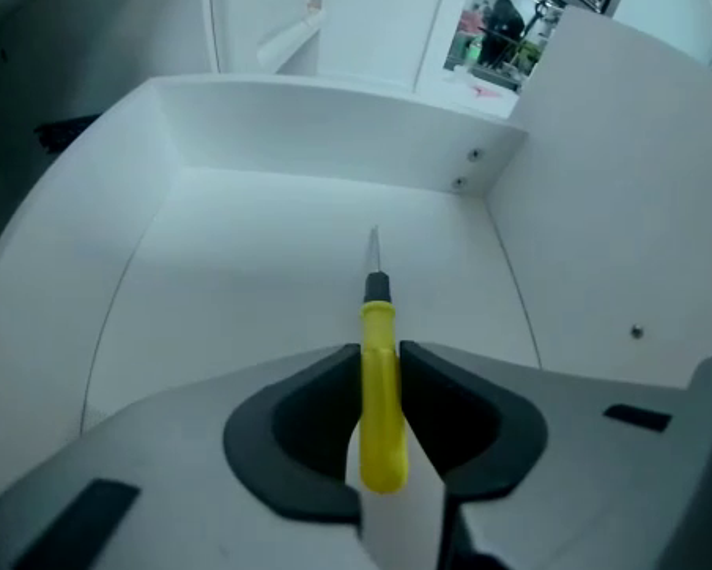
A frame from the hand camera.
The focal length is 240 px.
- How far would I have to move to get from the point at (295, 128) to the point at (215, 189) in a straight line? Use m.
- roughly 0.08m
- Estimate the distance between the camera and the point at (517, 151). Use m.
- roughly 0.15m
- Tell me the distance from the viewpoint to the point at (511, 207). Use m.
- roughly 0.16m
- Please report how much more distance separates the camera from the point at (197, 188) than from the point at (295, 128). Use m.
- roughly 0.02m
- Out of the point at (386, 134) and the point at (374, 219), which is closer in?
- the point at (386, 134)
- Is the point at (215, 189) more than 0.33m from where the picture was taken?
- no
